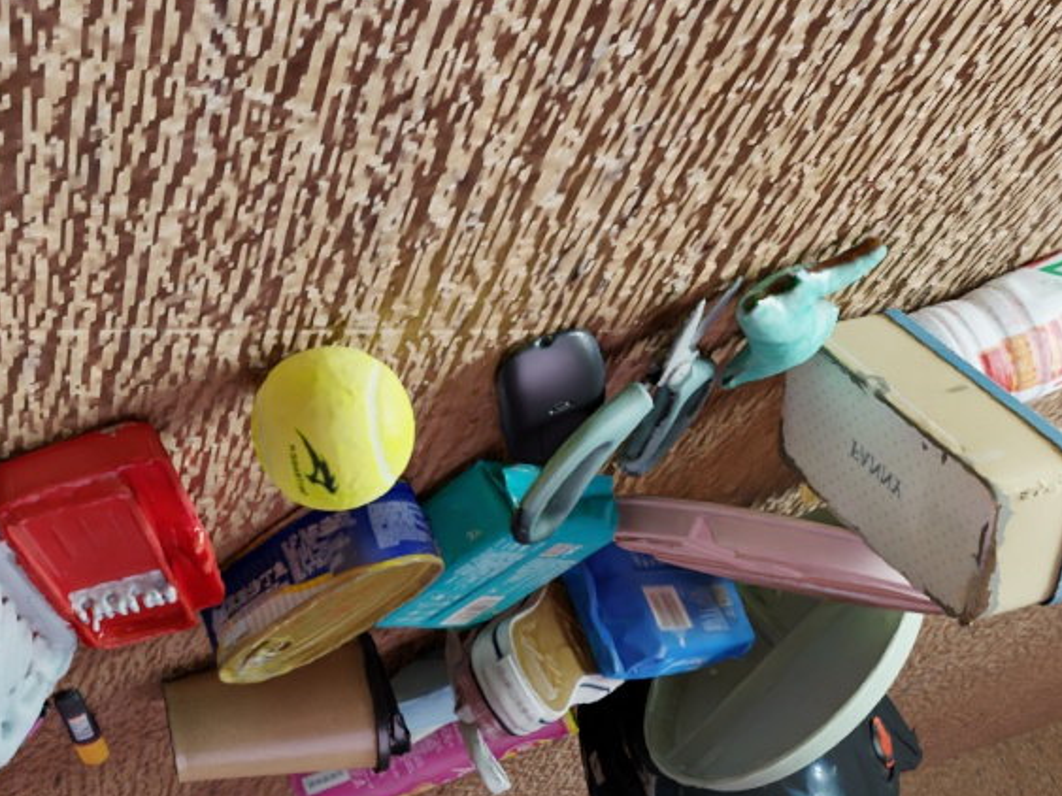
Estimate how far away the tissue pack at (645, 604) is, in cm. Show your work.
Edges: (574, 610), (745, 610)
Actual size across the view ≈ 10.8 cm
Size in pixels = 745 - 574 = 171 px
Focal length ≈ 1730 px
Depth = focal length * actual size / size in pixels = 1730 * 10.8 / 171 = 109.3 cm
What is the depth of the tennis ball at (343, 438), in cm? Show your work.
Edges: (250, 428), (415, 428)
Actual size across the view ≈ 6.6 cm
Size in pixels = 415 - 250 = 165 px
Depth = focal length * actual size / size in pixels = 1730 * 6.6 / 165 = 69.2 cm
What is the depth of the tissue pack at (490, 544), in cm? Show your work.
Edges: (377, 624), (613, 478)
Actual size across the view ≈ 14.8 cm
Size in pixels = sqrt((613 - 377)^2 + (624 - 478)^2) = 278 px
Depth = focal length * actual size / size in pixels = 1730 * 14.8 / 278 = 92.1 cm
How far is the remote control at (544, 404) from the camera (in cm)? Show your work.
Edges: (544, 335), (543, 464)
Actual size across the view ≈ 6.1 cm
Size in pixels = sqrt((544 - 543)^2 + (464 - 335)^2) = 129 px
Depth = focal length * actual size / size in pixels = 1730 * 6.1 / 129 = 81.8 cm
